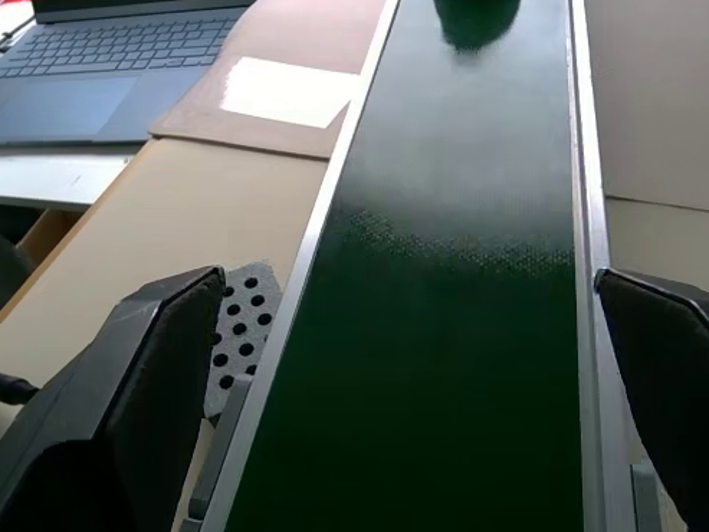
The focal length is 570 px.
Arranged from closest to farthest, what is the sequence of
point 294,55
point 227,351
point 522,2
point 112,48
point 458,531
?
point 458,531 < point 227,351 < point 522,2 < point 294,55 < point 112,48

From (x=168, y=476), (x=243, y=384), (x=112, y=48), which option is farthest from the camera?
(x=112, y=48)

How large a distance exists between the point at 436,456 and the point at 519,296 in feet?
0.160

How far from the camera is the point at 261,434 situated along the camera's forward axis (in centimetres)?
14.0

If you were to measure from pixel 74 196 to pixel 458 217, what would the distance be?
0.346 metres

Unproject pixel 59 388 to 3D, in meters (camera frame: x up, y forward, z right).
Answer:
(-0.014, 0.065, -0.034)

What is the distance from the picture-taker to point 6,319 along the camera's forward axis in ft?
0.866

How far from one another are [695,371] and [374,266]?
3.90 inches

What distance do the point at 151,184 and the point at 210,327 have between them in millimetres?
235

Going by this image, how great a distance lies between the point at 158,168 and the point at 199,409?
255 mm

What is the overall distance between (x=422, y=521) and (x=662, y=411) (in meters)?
0.054

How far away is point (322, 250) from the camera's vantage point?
17.2cm

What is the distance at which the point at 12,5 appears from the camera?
667 millimetres

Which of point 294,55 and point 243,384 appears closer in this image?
point 243,384

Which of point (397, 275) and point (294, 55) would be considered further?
point (294, 55)

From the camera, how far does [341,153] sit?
20.3 centimetres

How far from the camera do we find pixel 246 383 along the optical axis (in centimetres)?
15.1

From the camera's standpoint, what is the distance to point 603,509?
114 millimetres

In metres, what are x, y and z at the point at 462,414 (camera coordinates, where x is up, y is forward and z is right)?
(-0.035, 0.132, 0.025)

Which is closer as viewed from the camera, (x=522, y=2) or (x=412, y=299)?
(x=412, y=299)

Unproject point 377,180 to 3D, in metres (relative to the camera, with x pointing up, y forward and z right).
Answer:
(0.029, 0.189, 0.008)

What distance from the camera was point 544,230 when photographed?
16.2 cm

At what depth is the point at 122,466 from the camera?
2.45 inches
